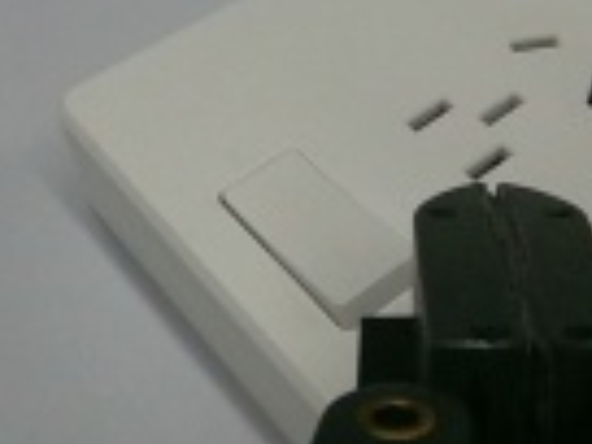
Q: Estimate the distance between the camera and the surface at (x=407, y=158). Report lengths in cm.
A: 13.7cm
Q: Give an estimate of the distance between the surface at (x=106, y=224) and the surface at (x=267, y=32). Report lengths in cm.
A: 4.2cm
Q: How far would I have to move to get from the surface at (x=150, y=137) to the surface at (x=407, y=158) in a straight line? Report lengths in cm.
A: 3.9cm
Q: distance the surface at (x=23, y=224) and the surface at (x=572, y=37)
Report lengths in cm.
A: 9.8cm
Q: What's the camera depth reading for the surface at (x=267, y=32)? Report lengths in cm.
A: 15.7cm
Q: In this picture, how far from the camera is the surface at (x=150, y=137)? Report lengths in cm.
A: 14.6cm
Q: From where this photo was taken, how far away is the surface at (x=45, y=385)? Report lengths in cm.
A: 15.0cm
Q: Estimate depth: the surface at (x=106, y=224). Report lengths in cm.
A: 16.4cm
